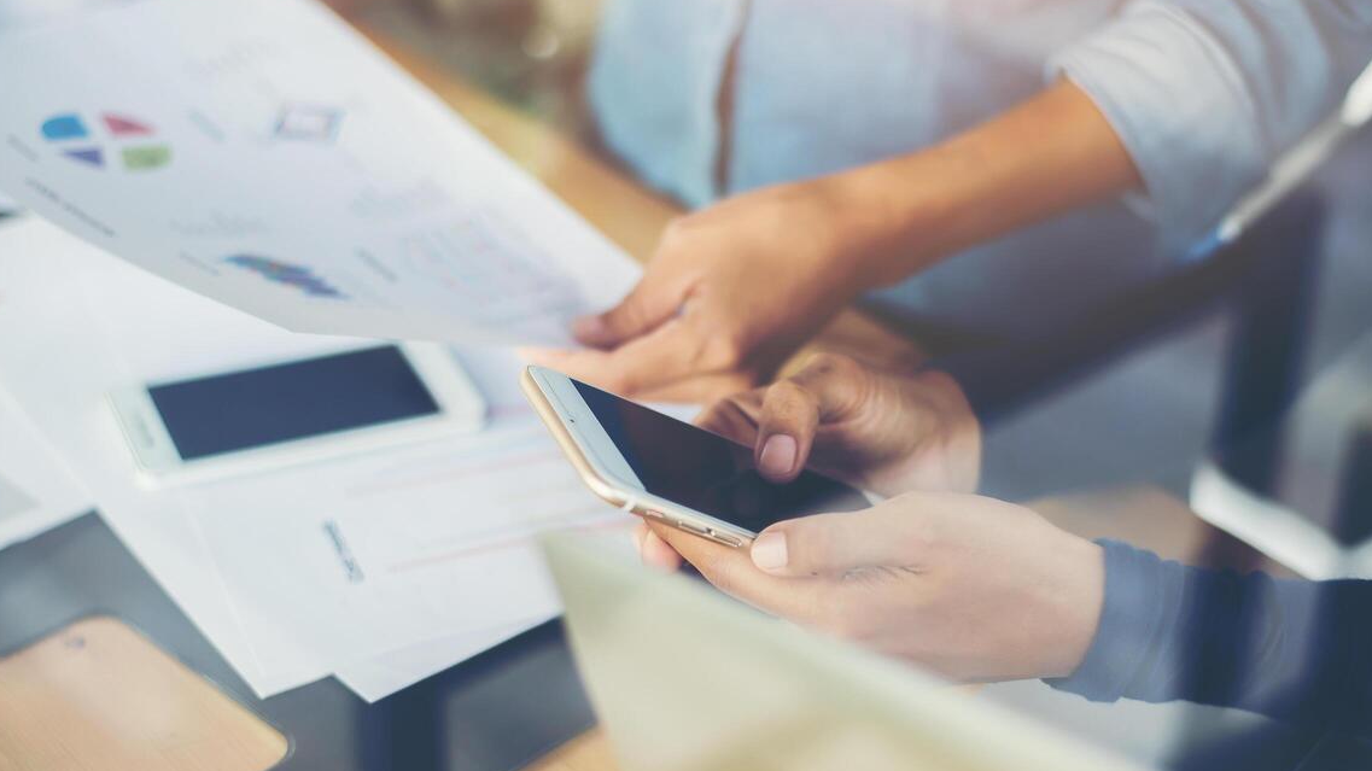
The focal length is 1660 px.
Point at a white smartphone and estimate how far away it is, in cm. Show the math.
Pixel: (297, 412)
Edge pixels: (123, 433), (474, 387)
Apparent size = sqrt((474 - 123)^2 + (433 - 387)^2) = 354 px
Physical size: about 13.3 cm
Distance = focal length * physical size / apparent size = 1660 * 13.3 / 354 = 62.4 cm
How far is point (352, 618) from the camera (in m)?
0.56
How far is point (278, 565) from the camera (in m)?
0.57
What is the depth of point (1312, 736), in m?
0.52
